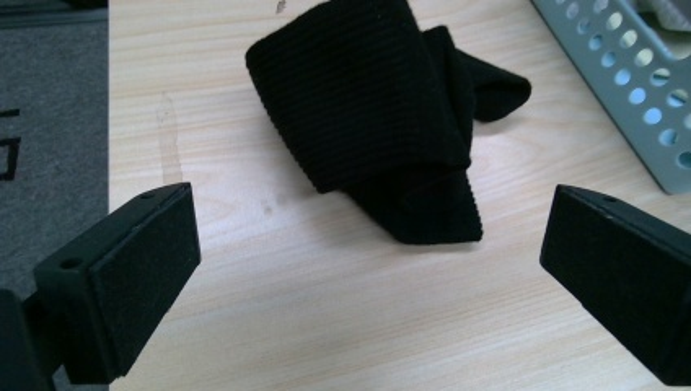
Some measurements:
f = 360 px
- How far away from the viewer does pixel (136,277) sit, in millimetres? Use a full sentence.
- The depth of pixel (136,277) is 66 mm.
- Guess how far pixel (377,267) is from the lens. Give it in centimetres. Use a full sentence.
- Looking through the camera, pixel (377,267) is about 17.5 cm away.
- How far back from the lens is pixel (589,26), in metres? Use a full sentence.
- Along the camera's viewing axis, pixel (589,26) is 0.234 m out.
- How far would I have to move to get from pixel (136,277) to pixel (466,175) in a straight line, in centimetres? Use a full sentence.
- The Euclidean distance from pixel (136,277) to pixel (466,175) measures 16.1 cm.
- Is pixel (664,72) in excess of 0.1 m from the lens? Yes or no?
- yes
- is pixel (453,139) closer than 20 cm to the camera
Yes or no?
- yes
